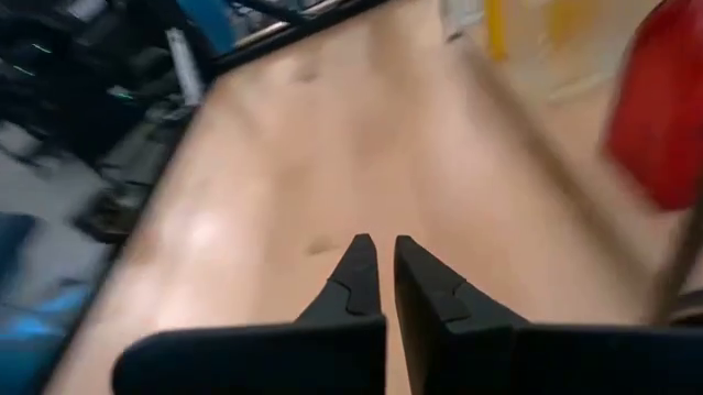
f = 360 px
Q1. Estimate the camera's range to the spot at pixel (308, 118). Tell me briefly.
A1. 45.3 centimetres, roughly.

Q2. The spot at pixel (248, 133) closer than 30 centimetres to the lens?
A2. No

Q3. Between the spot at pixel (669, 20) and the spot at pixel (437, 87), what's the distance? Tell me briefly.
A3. About 25.6 centimetres, straight-line.

